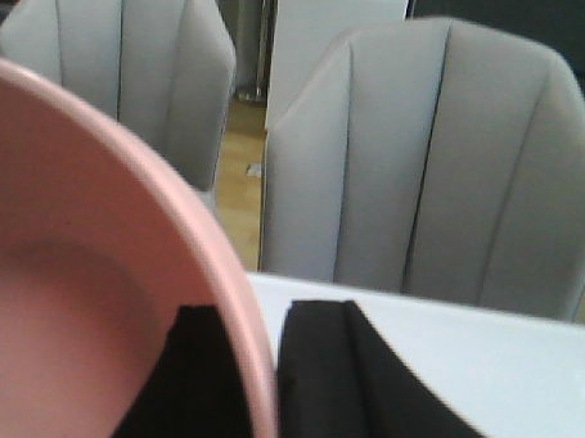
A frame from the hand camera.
From the point at (521, 77), how far is the point at (262, 175), in meters? A rough figure will do.
0.40 m
I'm wondering how far the point at (394, 170) is from the point at (7, 421). [meters] A rough figure will do.
0.89 m
What's the camera depth reading for the point at (262, 175), in meters? A rough figure will do.
0.93 m
Depth to the point at (7, 421), please. [meters] A rough figure will do.
0.15 m
Can you tell how far the point at (287, 189) is from the camera, in meters? A rough figure will do.
0.93 m
What distance separates the point at (112, 261) from the point at (287, 189), in meters? A rough figure will do.
0.79 m
